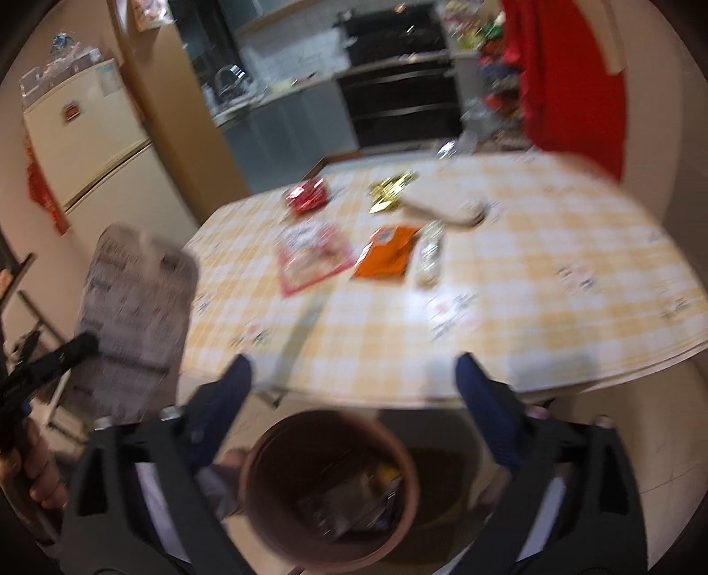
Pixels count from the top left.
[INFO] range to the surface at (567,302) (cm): 25.8
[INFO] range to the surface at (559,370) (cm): 21.1
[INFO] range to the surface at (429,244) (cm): 40.2
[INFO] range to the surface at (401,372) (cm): 27.5
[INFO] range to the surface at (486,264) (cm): 34.1
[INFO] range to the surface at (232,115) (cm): 120.6
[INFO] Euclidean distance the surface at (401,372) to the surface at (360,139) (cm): 219.9
